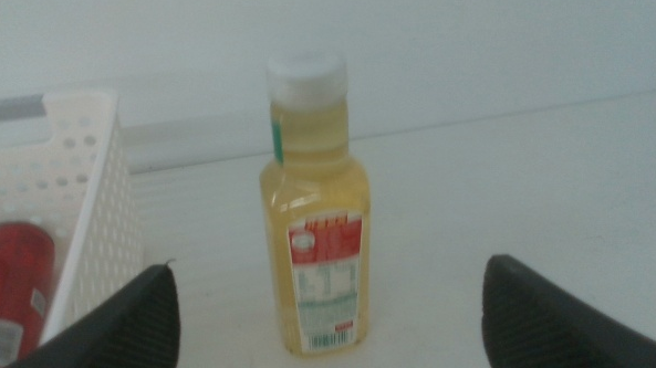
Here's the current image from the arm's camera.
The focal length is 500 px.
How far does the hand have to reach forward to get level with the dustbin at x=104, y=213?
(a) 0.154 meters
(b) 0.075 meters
(a) 0.154 meters
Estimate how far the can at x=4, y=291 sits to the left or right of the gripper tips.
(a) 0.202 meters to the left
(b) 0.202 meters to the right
(a) 0.202 meters to the left
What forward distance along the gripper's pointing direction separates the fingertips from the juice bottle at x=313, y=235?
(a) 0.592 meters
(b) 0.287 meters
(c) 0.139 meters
(c) 0.139 meters
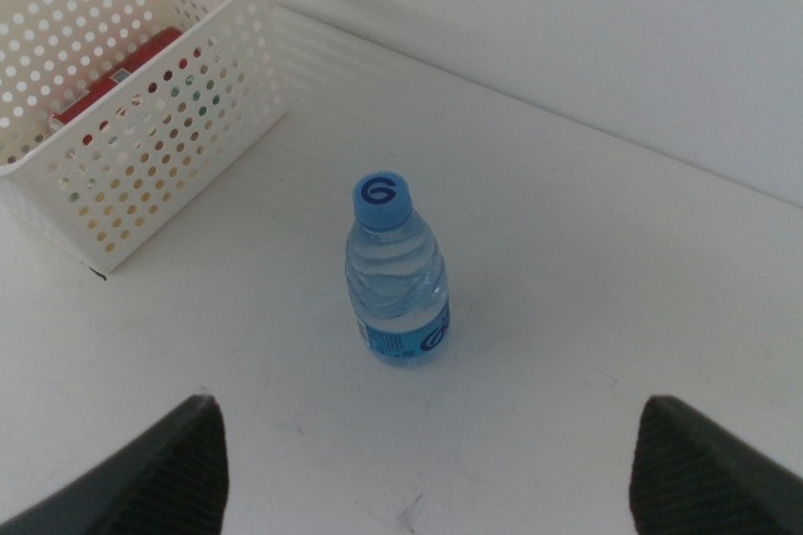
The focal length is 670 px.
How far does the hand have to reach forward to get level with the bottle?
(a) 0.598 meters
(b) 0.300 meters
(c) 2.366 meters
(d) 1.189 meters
(b) 0.300 meters
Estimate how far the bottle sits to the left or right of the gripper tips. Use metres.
0.019 meters to the right
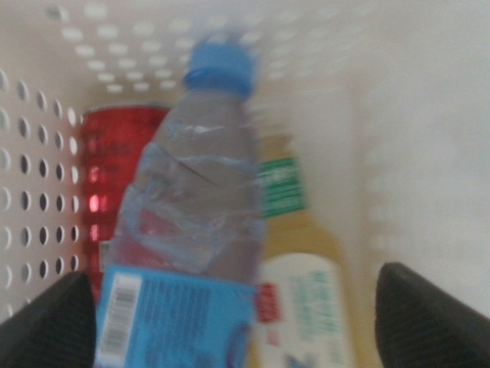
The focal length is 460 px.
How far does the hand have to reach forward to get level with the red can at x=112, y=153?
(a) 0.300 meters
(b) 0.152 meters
(b) 0.152 meters
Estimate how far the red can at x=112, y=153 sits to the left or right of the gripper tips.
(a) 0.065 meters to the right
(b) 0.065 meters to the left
(b) 0.065 meters to the left
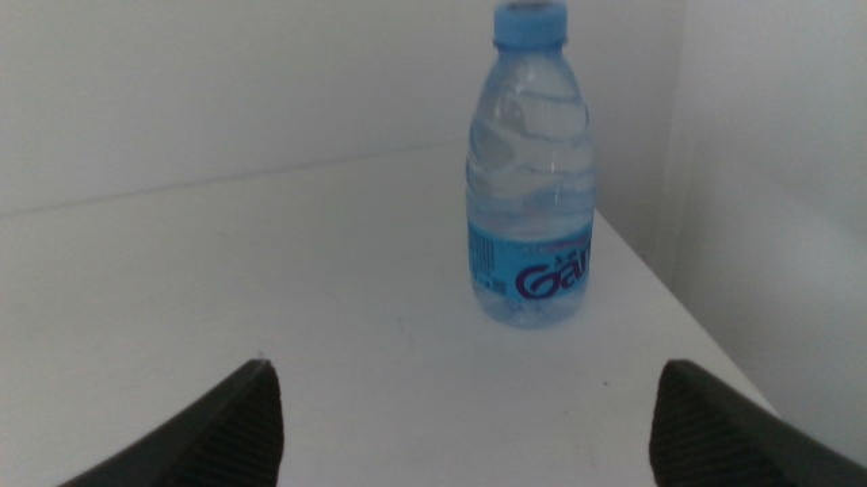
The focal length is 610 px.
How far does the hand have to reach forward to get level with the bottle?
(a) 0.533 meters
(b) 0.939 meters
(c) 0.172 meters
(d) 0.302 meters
(c) 0.172 meters
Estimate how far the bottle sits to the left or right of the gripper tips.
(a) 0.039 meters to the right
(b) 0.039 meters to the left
(a) 0.039 meters to the right
